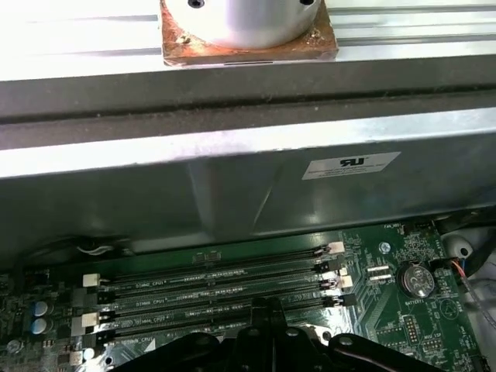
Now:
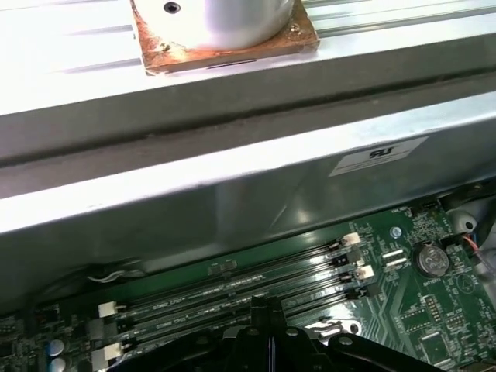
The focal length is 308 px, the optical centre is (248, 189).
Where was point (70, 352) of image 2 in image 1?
[54, 315]
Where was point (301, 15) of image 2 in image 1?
[323, 22]
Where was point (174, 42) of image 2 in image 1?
[195, 35]
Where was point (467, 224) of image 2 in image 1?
[462, 250]
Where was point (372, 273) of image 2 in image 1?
[350, 284]
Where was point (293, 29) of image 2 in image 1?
[313, 34]
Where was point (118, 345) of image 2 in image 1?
[96, 314]
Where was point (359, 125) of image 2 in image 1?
[296, 129]
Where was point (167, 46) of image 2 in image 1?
[188, 38]
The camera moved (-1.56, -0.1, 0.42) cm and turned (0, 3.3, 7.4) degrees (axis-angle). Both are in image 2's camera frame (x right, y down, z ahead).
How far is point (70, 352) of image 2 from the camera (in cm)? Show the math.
Match in image 1: (54, 315)
Lens distortion: small
Without the rotation = (54, 315) rotated by (0, -3.3, -7.4) degrees = (47, 346)
Disparity in x = 47 - 70 = -23 px
Pixels from centre = 47 - 248 = -201 px
Depth = (focal length · move right - pixels from centre · move ahead) / disparity = (308 · (-1.56) - (-201) · 0.42) / (-23) = (-480.48 - (-84.42)) / (-23) = -396.06 / (-23) = 17.2 cm
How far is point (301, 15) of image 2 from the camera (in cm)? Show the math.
Match in image 1: (323, 22)
Lens distortion: small
Without the rotation = (323, 22) rotated by (0, -3.3, -7.4) degrees = (283, 17)
Disparity in x = 283 - 301 = -18 px
Pixels from centre = 283 - 248 = 35 px
Depth = (focal length · move right - pixels from centre · move ahead) / disparity = (308 · (-1.56) - 35 · 0.42) / (-18) = (-480.48 - 14.7) / (-18) = -495.18 / (-18) = 27.5 cm
